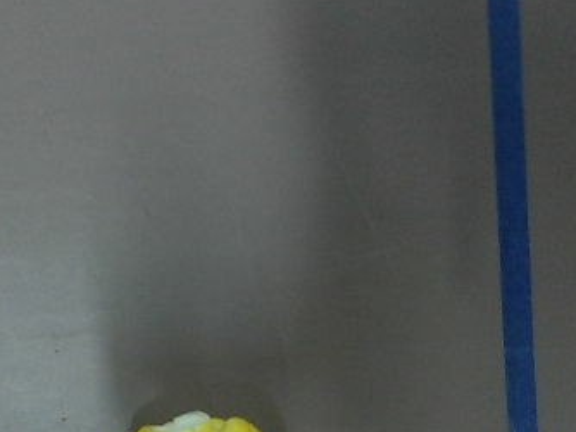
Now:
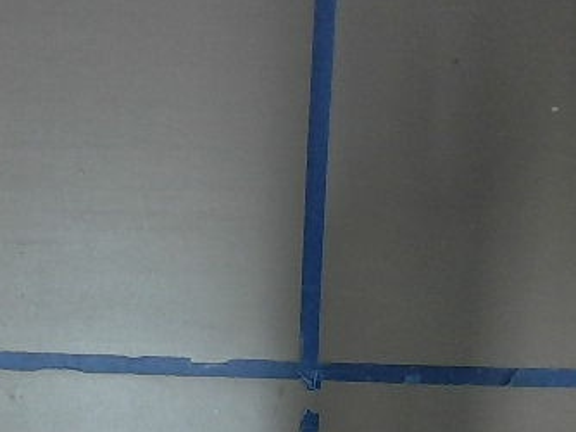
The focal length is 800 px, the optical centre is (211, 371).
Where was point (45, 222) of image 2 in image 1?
[92, 297]
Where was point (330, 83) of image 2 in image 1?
[523, 34]
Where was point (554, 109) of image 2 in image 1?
out of view
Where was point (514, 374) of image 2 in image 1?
out of view
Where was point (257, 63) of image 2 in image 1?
[410, 13]
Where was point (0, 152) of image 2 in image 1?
[11, 195]
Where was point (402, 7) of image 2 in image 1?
out of view
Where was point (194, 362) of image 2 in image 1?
out of view
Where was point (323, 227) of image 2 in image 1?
[531, 255]
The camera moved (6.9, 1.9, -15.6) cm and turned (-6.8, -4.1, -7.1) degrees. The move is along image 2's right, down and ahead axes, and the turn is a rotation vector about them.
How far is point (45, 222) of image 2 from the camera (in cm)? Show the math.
Same point in image 1: (92, 297)
Lens distortion: small
With the camera's turn undone = (92, 297) rotated by (6.8, 4.1, 7.1) degrees = (164, 190)
Parallax in x = 164 - 45 = 119 px
Pixels from centre = 164 - 211 = -47 px
Depth = (focal length * move right - pixels from centre * move ahead) / parallax = (800 * 6.9 - (-47) * (-15.6)) / 119 = (5520 - 733.2) / 119 = 4786.8 / 119 = 40.2 cm
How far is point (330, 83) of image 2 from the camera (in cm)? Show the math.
Same point in image 1: (523, 34)
Lens distortion: small
With the camera's turn undone = (523, 34) rotated by (6.8, 4.1, 7.1) degrees = (661, -48)
Parallax in x = 661 - 330 = 331 px
Pixels from centre = 661 - 211 = 450 px
Depth = (focal length * move right - pixels from centre * move ahead) / parallax = (800 * 6.9 - 450 * (-15.6)) / 331 = (5520 - (-7020)) / 331 = 12540 / 331 = 37.9 cm
